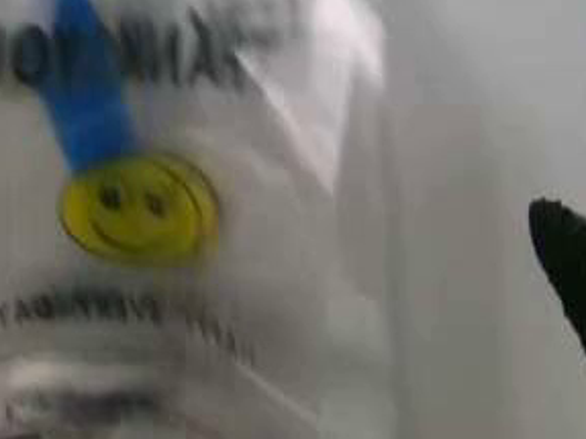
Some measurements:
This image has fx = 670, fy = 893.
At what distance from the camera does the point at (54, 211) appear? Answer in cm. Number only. 44.4
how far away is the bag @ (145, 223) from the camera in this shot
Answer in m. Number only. 0.452
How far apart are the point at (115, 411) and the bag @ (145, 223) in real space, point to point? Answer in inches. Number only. 4.3
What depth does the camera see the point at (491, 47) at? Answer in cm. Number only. 43.2
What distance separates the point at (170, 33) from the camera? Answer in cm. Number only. 42.2
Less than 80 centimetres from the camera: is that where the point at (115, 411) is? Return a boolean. True
